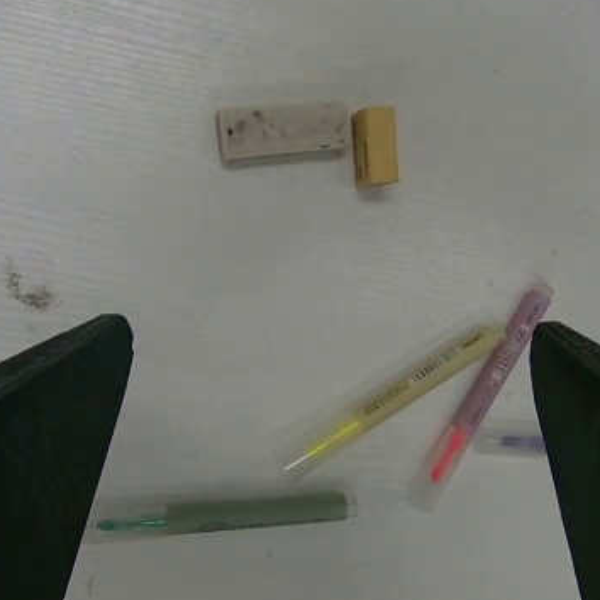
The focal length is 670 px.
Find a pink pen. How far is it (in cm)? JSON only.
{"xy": [446, 456], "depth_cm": 30.5}
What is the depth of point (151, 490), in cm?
26.5
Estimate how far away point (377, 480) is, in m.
0.30
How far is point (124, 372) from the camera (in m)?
0.15
